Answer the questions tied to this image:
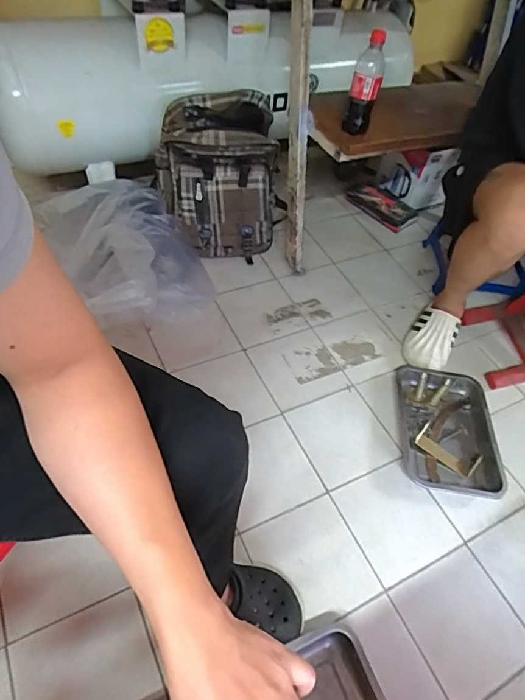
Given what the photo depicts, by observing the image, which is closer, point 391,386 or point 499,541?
point 499,541

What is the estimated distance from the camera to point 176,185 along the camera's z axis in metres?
1.143

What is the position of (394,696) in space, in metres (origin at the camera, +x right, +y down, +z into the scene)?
(0.209, 0.550, 0.720)

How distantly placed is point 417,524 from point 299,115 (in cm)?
89.2

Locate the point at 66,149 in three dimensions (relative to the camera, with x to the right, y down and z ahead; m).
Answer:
(-0.470, -0.481, 1.090)

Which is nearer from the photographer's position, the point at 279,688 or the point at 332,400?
the point at 279,688

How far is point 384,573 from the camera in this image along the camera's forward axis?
0.829 meters

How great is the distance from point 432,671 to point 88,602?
573 mm

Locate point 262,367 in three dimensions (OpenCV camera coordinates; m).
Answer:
(-0.001, 0.041, 1.079)

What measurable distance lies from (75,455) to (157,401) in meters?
0.087

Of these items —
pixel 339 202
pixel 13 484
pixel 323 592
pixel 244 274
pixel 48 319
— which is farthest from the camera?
pixel 339 202

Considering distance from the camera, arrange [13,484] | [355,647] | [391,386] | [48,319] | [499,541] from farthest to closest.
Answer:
[391,386] → [499,541] → [355,647] → [13,484] → [48,319]

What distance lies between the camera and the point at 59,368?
1.069ft

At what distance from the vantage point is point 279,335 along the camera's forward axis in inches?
44.99

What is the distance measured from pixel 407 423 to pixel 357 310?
0.346 meters

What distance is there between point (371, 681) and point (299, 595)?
16.1 centimetres

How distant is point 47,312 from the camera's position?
0.312m

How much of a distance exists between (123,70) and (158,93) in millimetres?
82

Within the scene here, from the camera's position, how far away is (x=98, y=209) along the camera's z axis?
956 mm

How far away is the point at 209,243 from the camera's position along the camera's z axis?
3.915 ft

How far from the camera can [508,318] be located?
1169mm

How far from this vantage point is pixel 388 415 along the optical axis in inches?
40.65

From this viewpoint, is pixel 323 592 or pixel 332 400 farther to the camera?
pixel 332 400
